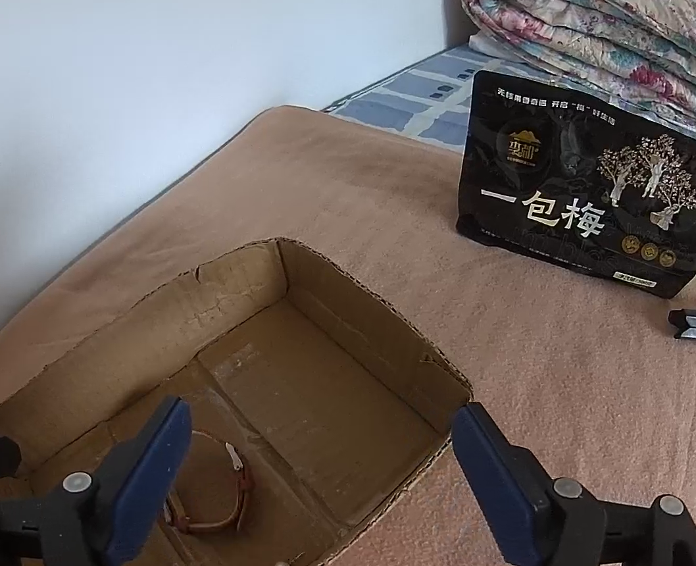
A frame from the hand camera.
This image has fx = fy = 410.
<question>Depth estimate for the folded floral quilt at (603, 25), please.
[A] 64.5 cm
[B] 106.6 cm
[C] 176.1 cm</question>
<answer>A</answer>
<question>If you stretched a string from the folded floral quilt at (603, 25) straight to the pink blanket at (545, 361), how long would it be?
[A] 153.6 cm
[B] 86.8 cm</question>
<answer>B</answer>
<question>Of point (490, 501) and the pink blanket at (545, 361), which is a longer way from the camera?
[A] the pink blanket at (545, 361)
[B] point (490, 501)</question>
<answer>A</answer>
